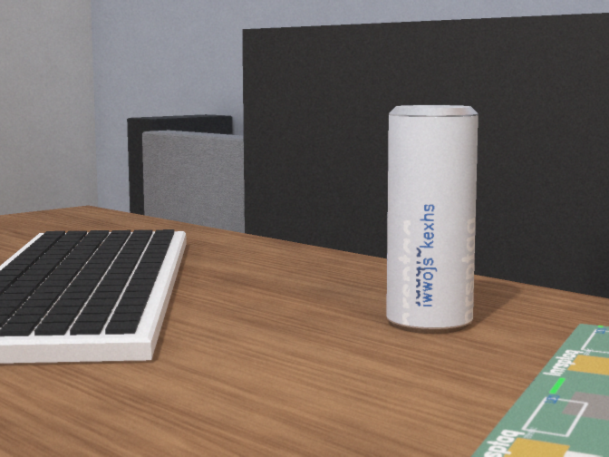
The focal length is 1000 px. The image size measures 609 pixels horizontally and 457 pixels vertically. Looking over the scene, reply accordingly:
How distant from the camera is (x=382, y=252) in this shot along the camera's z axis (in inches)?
45.99

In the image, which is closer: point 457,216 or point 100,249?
point 457,216

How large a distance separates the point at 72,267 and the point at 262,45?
0.637 meters

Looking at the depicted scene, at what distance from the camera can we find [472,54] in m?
1.045

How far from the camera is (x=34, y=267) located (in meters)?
0.713

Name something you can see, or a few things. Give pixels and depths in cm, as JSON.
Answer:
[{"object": "can", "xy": [431, 218], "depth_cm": 58.1}, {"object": "keyboard", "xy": [61, 304], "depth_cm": 60.0}]

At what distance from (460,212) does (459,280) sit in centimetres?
4.1

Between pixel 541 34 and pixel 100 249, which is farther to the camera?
pixel 541 34

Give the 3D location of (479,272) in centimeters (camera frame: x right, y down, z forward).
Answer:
(18.8, 4.7, 107.0)

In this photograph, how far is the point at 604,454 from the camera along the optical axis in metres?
0.309

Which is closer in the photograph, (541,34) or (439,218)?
(439,218)

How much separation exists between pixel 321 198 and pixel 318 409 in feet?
2.549

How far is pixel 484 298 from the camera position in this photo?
2.252 ft

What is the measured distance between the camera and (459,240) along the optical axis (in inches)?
23.11

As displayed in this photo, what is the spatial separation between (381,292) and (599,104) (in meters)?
0.367

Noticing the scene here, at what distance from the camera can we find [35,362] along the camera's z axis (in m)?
0.533

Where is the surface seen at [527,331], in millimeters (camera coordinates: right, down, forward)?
(135, 62, 601)

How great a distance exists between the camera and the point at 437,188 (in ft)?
1.897
